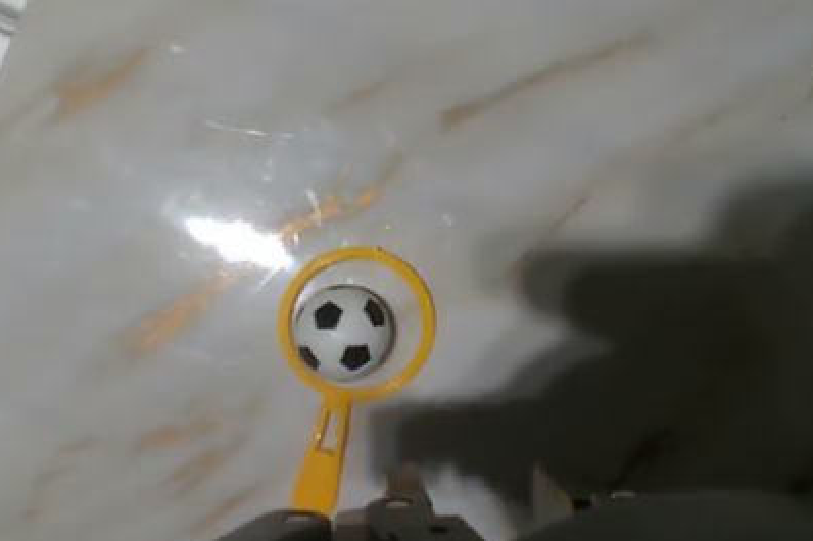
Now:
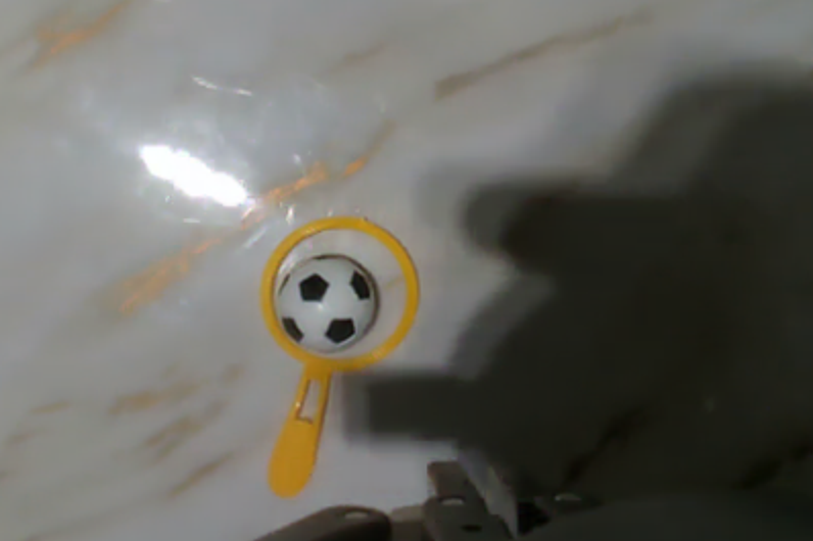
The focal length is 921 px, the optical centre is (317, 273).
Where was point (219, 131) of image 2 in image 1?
[233, 171]
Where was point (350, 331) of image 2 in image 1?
[365, 358]
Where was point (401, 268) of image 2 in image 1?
[416, 295]
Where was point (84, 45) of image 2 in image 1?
[103, 96]
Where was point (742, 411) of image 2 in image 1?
[773, 429]
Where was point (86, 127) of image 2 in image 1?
[106, 173]
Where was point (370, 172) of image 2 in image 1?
[381, 203]
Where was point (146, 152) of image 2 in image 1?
[164, 195]
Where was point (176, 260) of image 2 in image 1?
[195, 297]
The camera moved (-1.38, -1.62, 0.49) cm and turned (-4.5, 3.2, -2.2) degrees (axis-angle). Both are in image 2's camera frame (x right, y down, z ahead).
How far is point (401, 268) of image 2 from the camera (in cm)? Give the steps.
Match in image 1: (416, 295)
Lens distortion: small
With the camera's turn undone = (416, 295) rotated by (4.5, -3.2, 2.2) degrees = (365, 225)
Disparity in y = 225 - 268 = -43 px
Pixels from centre = 225 - 273 = -48 px
Depth = (focal length * move down - pixels from centre * move ahead) / disparity = (921 * (-1.62) - (-48) * 0.49) / (-43) = (-1492.02 - (-23.52)) / (-43) = -1468.5 / (-43) = 34.2 cm
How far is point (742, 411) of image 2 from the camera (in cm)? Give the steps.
Match in image 1: (773, 429)
Lens distortion: small
With the camera's turn undone = (773, 429) rotated by (4.5, -3.2, 2.2) degrees = (702, 368)
Disparity in y = 368 - 411 = -43 px
Pixels from centre = 368 - 273 = 95 px
Depth = (focal length * move down - pixels from centre * move ahead) / disparity = (921 * (-1.62) - 95 * 0.49) / (-43) = (-1492.02 - 46.55) / (-43) = -1538.57 / (-43) = 35.8 cm
